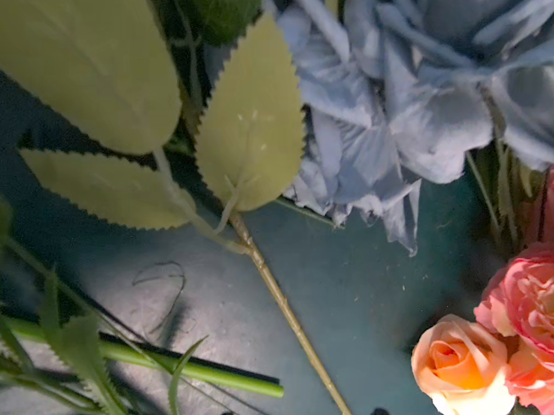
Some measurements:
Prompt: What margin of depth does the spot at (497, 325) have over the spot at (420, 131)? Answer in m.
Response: 0.078 m

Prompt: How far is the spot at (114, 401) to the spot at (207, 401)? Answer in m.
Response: 0.041 m

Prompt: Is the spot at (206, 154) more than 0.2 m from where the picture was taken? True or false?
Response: false

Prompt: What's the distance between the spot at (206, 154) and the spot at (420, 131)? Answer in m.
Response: 0.058 m

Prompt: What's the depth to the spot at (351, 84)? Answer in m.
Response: 0.094 m

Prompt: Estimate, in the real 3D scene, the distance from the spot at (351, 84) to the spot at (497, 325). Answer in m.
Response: 0.144 m

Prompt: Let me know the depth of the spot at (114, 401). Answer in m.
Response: 0.128 m

